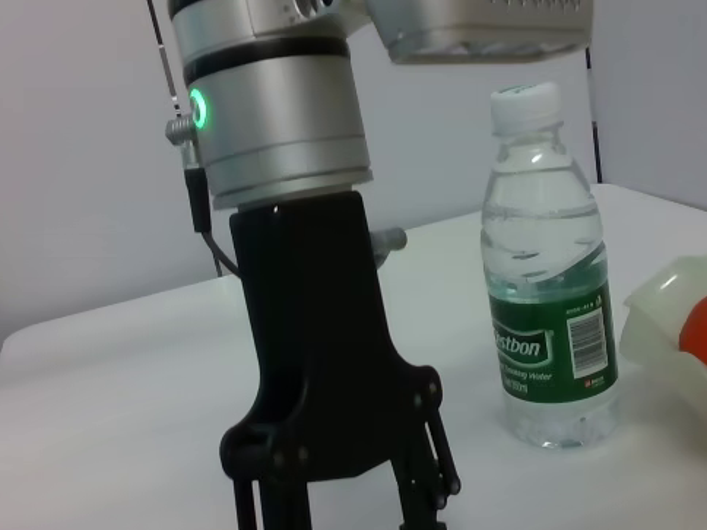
Estimate the camera's range to point [452, 399]. I need it in centimetres. Just the number. 52.3
Estimate the camera's range to the fruit plate at [674, 313]. I need it in centimetres. Just the number. 47.9
Where along the depth axis is the bottle at [551, 317], counting from the camera? I need it in centimetres. Just the number. 40.9
